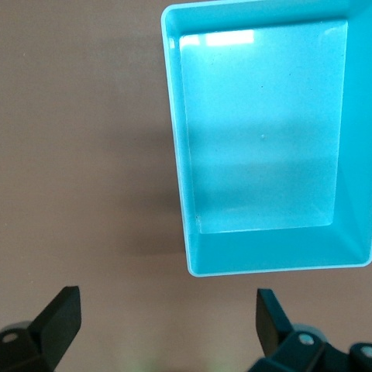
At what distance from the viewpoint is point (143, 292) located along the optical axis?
532mm

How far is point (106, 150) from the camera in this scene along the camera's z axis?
0.452m

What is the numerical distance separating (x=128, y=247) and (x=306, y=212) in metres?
0.295

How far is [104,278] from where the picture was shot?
1.723 ft

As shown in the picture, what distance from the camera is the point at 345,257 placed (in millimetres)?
392

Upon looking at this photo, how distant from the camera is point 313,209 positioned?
1.528ft

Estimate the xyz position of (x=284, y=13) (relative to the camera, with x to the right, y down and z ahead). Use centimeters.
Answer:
(11.5, -20.3, 34.6)

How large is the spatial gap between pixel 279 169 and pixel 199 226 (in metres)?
0.154

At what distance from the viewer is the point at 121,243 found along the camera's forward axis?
0.502m

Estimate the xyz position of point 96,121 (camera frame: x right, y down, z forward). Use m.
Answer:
(-0.130, -0.093, 0.439)

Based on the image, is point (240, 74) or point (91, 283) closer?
point (240, 74)

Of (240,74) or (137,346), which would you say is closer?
(240,74)

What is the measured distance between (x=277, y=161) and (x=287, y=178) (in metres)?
0.032

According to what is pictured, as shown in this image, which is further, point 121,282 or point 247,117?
point 121,282

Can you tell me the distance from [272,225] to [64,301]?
396 millimetres

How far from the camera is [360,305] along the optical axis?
52.3 centimetres

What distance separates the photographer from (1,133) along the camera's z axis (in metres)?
0.450
